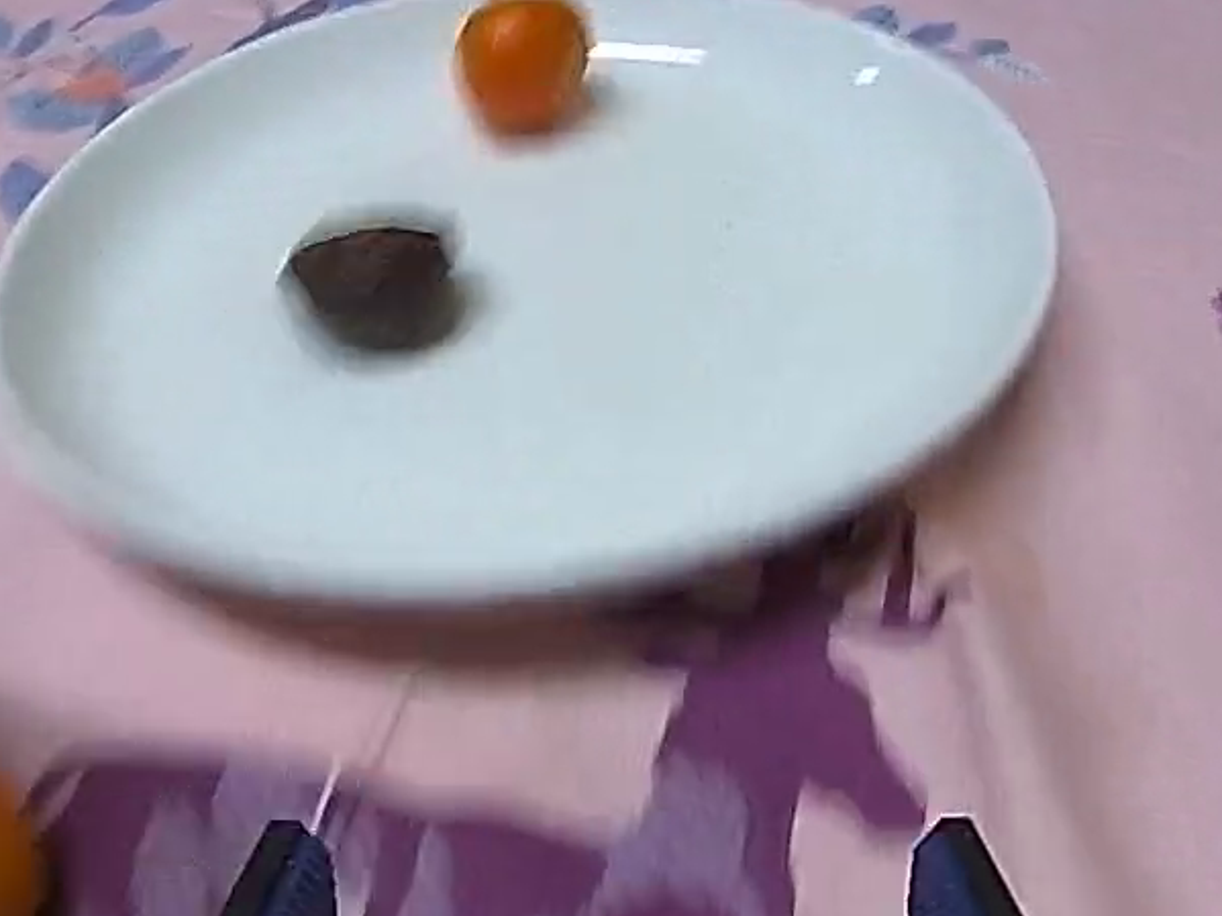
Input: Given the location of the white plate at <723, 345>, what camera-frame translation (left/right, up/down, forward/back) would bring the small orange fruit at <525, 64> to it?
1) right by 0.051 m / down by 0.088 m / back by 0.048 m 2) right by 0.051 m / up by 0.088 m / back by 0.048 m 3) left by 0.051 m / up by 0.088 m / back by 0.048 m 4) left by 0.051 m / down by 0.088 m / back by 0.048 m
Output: 1
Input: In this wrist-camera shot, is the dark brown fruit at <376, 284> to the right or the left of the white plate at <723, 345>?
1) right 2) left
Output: 2
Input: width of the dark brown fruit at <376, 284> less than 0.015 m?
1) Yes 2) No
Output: 2
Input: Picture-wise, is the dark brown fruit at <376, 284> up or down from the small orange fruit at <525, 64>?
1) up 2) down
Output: 2
